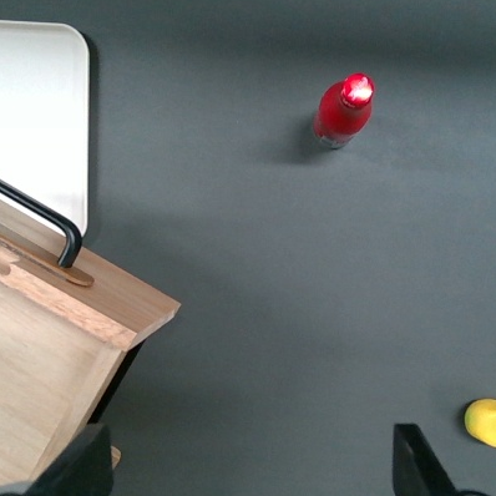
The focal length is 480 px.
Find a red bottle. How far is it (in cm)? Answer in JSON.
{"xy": [344, 109], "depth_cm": 44.2}
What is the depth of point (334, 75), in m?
0.591
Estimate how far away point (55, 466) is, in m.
0.115
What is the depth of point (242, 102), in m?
0.595
